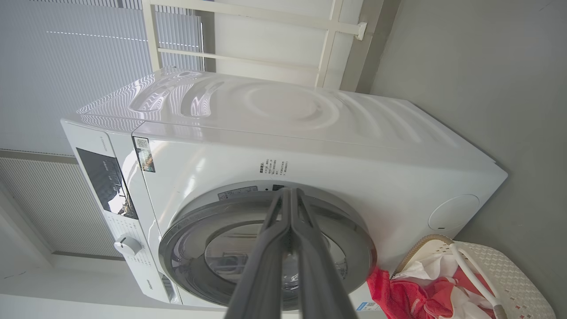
Operator: distance the spot at pixel (504, 292) and the spot at pixel (379, 243)
(Unit: inches)
Robot: Looks like 8.9 inches.
Operator: what is distance of the spot at pixel (334, 49) to the camera
(Unit: inches)
Robot: 47.4 inches.
Operator: By how much does the camera's distance to the spot at pixel (259, 50) exceed its distance to the spot at pixel (504, 292) (inches)?
Robot: Close to 33.3 inches.
